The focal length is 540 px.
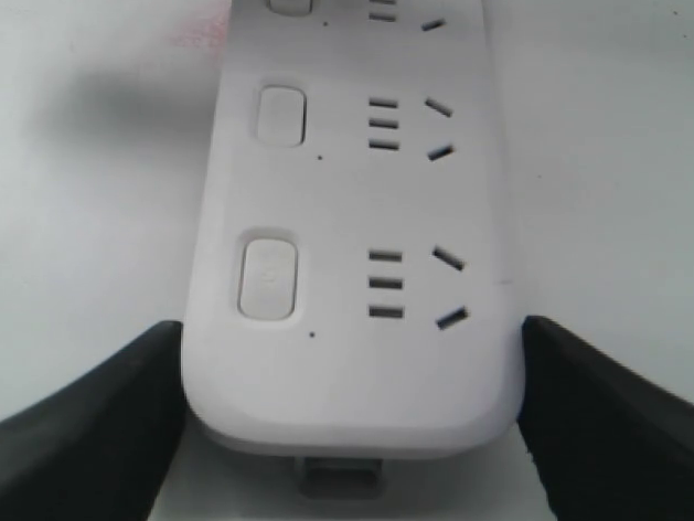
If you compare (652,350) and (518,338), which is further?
(652,350)

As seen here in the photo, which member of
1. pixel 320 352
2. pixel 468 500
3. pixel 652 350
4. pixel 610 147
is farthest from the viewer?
pixel 610 147

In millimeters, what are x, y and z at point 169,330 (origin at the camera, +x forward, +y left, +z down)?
(115, 37, 15)

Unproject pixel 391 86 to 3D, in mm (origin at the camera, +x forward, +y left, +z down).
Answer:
(127, -10, -41)

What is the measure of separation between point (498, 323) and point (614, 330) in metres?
0.062

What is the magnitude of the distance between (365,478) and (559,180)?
4.16 inches

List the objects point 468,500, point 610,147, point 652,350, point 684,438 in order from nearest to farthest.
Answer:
point 684,438
point 468,500
point 652,350
point 610,147

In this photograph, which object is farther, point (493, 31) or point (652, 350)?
point (493, 31)

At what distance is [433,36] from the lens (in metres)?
0.136

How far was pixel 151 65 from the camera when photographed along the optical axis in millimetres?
164

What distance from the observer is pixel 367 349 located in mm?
102

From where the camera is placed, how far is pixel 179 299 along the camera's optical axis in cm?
13.7

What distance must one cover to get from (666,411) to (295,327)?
0.198 ft

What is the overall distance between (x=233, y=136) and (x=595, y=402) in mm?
86

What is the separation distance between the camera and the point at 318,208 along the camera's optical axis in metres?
0.112

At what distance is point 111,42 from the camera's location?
6.48 inches

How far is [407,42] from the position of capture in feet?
0.438

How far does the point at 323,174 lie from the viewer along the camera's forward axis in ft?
0.376

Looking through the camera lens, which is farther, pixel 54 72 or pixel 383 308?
pixel 54 72

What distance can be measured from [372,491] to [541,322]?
5.3 centimetres

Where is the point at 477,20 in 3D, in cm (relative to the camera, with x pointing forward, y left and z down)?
(14.2, -3.4, -6.3)

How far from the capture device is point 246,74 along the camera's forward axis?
0.124m

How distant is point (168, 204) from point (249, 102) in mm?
42
